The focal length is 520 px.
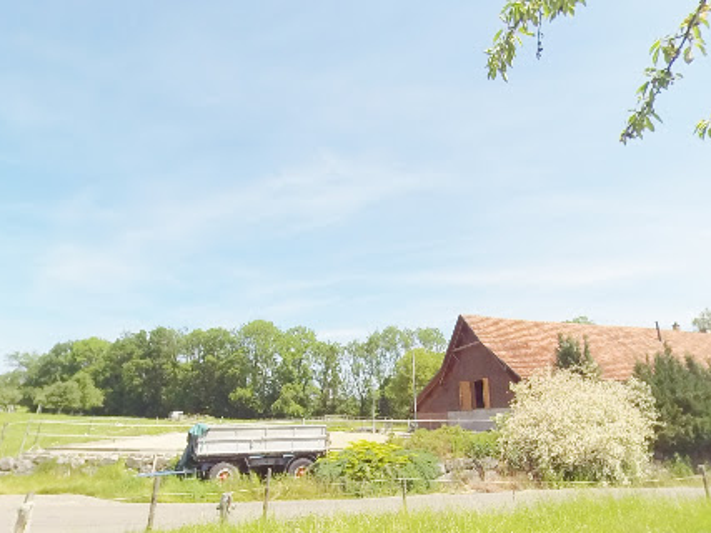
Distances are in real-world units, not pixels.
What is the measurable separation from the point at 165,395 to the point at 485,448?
70.8 meters

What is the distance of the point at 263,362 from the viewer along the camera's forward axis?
79.1 metres

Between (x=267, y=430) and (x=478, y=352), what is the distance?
13717 mm

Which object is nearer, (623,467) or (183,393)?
(623,467)

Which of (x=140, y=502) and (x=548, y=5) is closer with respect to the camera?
(x=548, y=5)

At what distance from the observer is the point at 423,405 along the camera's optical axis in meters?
33.4

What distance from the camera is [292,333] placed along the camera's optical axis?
78997 mm

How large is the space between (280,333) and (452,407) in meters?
52.3

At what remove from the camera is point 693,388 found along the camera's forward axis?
1870cm

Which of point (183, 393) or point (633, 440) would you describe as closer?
point (633, 440)

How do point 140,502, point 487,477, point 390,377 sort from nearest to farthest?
point 140,502
point 487,477
point 390,377

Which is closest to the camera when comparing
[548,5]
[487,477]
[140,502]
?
[548,5]

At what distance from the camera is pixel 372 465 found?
16026 mm

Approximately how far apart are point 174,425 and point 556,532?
108 feet

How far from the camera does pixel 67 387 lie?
2791 inches

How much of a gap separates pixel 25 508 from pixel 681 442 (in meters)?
19.4

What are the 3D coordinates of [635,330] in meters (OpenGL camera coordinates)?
(16.92, -3.89, -30.64)

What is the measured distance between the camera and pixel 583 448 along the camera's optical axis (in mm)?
16450

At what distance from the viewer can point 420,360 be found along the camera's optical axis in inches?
2380

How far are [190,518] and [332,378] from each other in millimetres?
66536

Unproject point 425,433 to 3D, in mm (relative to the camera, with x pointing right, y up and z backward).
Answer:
(2782, -6580, -20438)

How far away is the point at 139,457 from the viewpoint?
19.7 metres

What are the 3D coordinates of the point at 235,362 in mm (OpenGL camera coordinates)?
(-17424, -14117, -78327)
